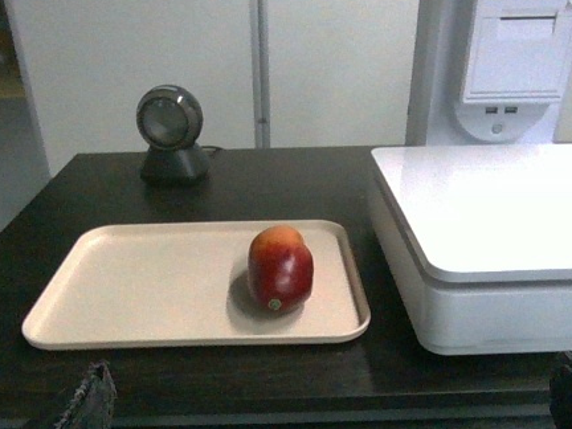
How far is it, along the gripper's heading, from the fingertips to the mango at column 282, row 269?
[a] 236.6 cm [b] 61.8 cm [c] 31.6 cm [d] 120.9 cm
[c] 31.6 cm
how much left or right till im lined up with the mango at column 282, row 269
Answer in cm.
Left 0.6 cm.
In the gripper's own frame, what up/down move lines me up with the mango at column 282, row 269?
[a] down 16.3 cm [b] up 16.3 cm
[a] down 16.3 cm
